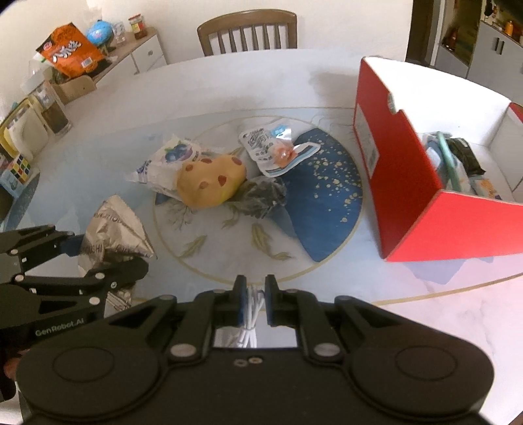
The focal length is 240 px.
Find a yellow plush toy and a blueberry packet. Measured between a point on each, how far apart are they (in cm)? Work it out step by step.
Yellow plush toy: pixel (209, 182), depth ~ 21.3 cm
Blueberry packet: pixel (166, 160), depth ~ 23.7 cm
Difference across the image ~ 5.9 cm
Depth difference = 23.7 - 21.3 = 2.4 cm
Straight-line distance = sqrt(difference across the image**2 + depth difference**2) = sqrt(5.9**2 + 2.4**2) = 6.4 cm
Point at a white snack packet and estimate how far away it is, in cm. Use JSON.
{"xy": [268, 147], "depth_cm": 26.6}
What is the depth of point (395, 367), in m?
0.04
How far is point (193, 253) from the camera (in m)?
0.22
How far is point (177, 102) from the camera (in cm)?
37.8
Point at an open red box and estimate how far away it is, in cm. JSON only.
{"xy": [408, 195], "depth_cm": 14.9}
